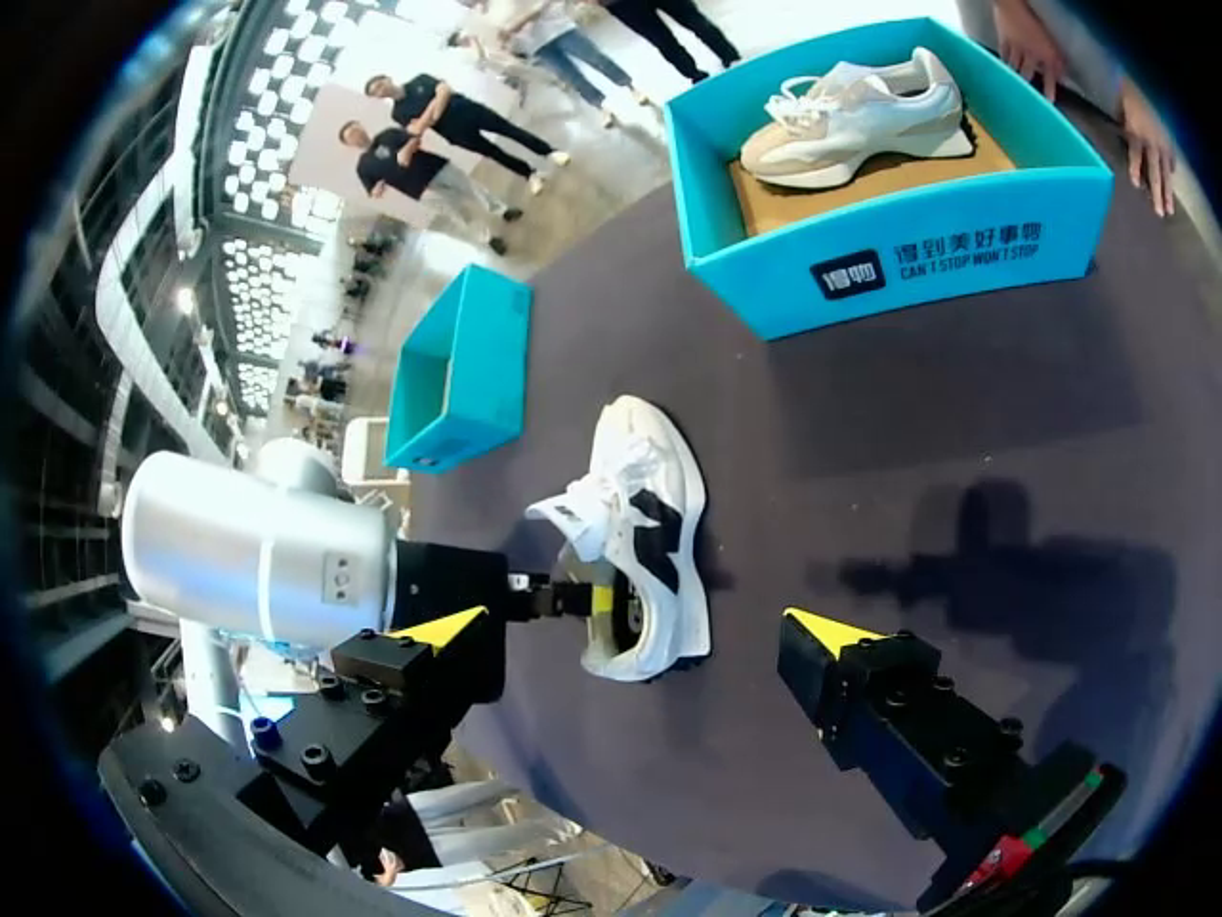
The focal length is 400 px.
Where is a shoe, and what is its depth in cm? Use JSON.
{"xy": [631, 514], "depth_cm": 35.1}
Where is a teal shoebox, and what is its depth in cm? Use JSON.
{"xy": [461, 377], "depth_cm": 55.2}
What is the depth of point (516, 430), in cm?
62.3
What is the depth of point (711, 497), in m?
0.396
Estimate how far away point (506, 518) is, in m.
0.631
